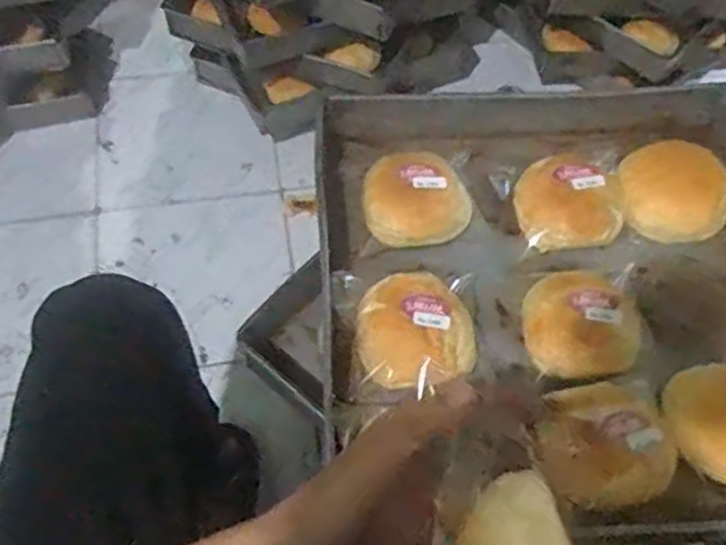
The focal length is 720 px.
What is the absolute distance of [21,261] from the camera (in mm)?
1087

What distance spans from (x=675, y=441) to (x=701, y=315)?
15.0 cm

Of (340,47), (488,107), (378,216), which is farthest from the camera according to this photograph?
(340,47)

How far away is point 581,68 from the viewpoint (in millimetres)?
1203

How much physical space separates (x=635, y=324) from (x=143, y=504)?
41.5 centimetres

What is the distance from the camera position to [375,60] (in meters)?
1.11

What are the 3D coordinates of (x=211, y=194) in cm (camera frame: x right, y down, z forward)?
(-24.3, -12.4, 114.5)

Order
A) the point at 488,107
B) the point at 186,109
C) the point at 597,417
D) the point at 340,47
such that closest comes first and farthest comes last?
the point at 597,417 → the point at 488,107 → the point at 340,47 → the point at 186,109

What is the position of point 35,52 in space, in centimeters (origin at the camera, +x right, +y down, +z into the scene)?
(-50.2, -33.7, 109.7)

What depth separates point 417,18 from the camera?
1088 millimetres

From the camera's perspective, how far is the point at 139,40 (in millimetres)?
1310

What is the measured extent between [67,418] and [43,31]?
83.3 cm

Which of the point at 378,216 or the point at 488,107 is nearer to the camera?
the point at 378,216

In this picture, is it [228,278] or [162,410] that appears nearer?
[162,410]

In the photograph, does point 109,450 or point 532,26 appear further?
point 532,26

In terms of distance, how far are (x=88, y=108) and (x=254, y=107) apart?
0.29m

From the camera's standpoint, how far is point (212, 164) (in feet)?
3.81

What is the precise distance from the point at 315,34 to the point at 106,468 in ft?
2.38

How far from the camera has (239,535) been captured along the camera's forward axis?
0.33 m

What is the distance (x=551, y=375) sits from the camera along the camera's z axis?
562 mm

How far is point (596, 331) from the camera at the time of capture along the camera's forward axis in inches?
22.37

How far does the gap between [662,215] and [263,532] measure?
469mm

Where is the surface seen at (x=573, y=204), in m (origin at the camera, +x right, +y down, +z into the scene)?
(0.184, -0.059, 0.626)
